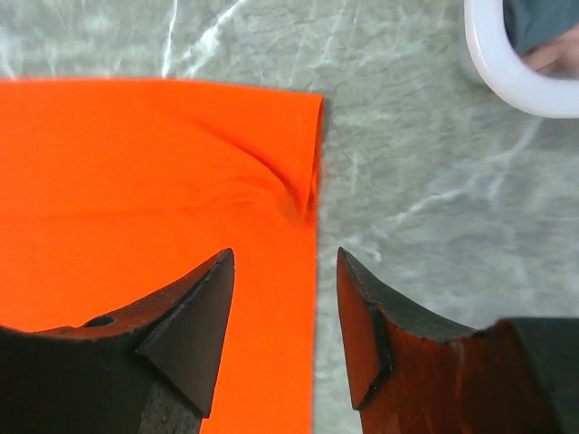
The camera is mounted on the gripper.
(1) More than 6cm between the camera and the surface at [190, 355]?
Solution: yep
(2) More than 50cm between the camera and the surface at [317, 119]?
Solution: nope
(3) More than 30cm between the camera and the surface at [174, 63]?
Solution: nope
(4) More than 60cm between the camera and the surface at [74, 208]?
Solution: nope
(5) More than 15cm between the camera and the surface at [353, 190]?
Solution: yep
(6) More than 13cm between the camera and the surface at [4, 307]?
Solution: yep
